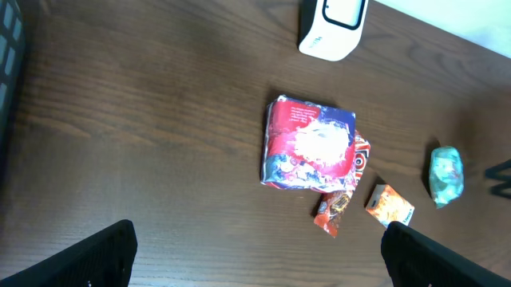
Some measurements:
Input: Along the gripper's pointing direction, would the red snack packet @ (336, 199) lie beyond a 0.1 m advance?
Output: Yes.
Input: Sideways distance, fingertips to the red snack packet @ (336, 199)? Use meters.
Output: Right by 0.118 m.
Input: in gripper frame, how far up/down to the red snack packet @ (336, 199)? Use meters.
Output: Down by 0.173 m.
